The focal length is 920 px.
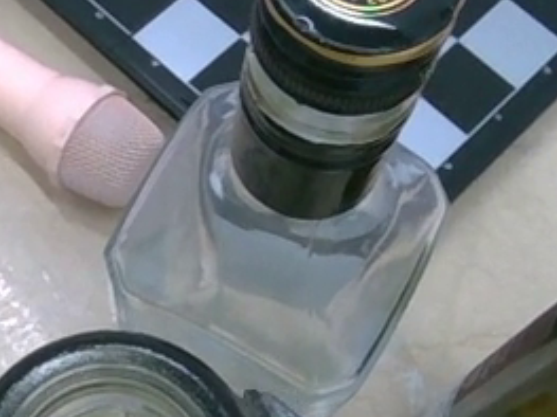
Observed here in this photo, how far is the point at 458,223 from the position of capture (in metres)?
0.44

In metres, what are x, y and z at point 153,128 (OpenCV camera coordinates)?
(-0.055, -0.034, 0.397)

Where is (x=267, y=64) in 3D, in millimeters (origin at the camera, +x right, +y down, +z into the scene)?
(-2, -21, 143)

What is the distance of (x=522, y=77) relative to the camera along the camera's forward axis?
452mm

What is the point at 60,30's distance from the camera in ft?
1.48

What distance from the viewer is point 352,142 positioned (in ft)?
0.50

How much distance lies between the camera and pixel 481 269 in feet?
1.41

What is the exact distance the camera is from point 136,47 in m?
0.43

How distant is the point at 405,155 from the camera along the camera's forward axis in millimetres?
218

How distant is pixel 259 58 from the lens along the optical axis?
145 millimetres

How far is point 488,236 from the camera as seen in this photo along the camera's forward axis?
438 mm

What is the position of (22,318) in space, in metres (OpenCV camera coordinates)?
(-0.112, 0.048, 0.389)
